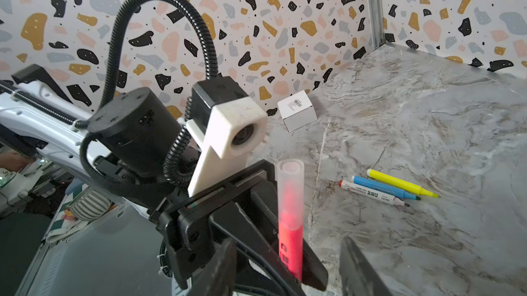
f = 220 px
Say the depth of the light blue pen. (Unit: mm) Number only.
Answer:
443
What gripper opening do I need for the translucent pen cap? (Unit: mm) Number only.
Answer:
14
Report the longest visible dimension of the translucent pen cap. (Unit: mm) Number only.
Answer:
38
